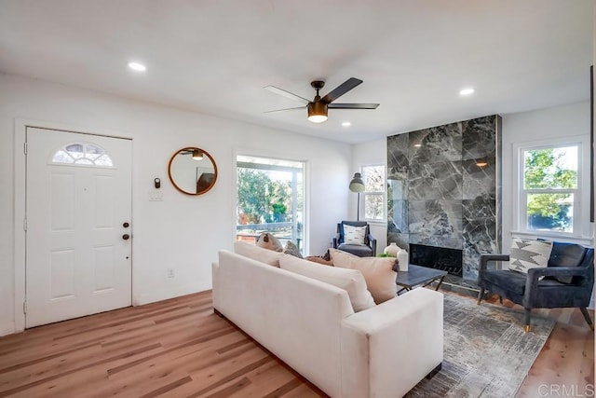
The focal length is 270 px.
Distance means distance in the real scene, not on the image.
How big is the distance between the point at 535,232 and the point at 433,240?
1339 mm

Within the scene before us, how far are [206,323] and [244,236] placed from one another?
1790 mm

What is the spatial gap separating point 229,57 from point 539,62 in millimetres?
2769

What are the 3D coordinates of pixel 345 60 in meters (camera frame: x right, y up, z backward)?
(0.41, 1.22, -2.38)

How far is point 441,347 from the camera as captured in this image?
2.08 m

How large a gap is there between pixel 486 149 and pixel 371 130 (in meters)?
1.76

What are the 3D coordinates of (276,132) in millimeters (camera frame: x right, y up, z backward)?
(-381, 1150, -4715)

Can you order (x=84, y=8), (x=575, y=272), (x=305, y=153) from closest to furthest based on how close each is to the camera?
(x=84, y=8)
(x=575, y=272)
(x=305, y=153)

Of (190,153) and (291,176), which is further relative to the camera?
(291,176)

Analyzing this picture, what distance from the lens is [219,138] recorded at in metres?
4.05

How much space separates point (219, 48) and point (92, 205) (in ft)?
7.63

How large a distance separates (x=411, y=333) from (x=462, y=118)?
12.0 feet

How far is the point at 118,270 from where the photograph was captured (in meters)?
3.27

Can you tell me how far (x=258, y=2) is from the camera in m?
1.71

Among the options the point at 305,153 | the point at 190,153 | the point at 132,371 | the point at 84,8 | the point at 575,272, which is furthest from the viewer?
the point at 305,153

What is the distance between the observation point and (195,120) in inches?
151

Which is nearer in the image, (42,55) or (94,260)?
(42,55)

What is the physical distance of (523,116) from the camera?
3.87 m

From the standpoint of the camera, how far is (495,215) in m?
3.92

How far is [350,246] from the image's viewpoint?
4883 millimetres

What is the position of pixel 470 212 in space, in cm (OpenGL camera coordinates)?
(266, -21, -417)

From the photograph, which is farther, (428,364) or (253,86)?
(253,86)

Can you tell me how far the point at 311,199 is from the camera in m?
5.26
